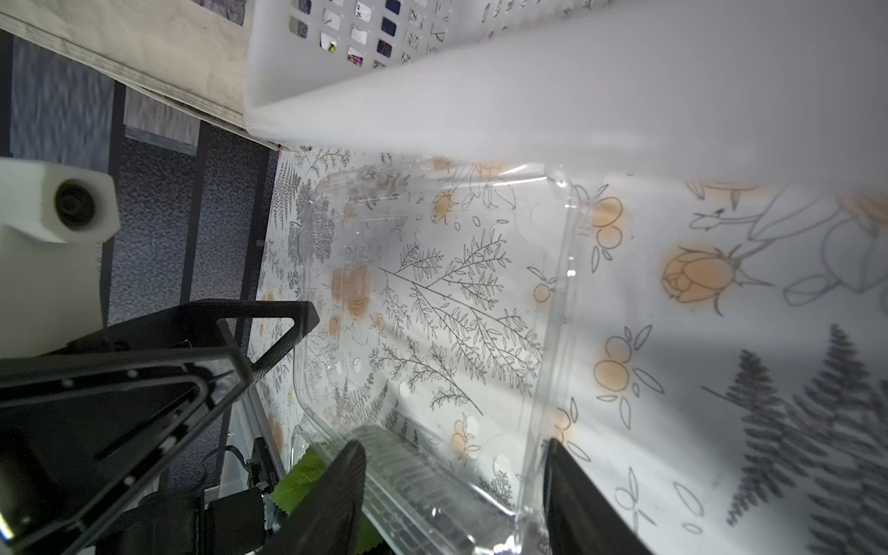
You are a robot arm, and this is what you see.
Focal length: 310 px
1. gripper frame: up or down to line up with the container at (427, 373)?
You'd move down.
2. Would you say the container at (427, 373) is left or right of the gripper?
It's left for the container at (427, 373).
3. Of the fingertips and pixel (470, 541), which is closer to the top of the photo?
The fingertips are closer to the top edge than pixel (470, 541).
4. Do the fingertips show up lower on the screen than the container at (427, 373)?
Yes.
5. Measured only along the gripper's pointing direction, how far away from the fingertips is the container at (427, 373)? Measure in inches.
Something like 3.6 in.
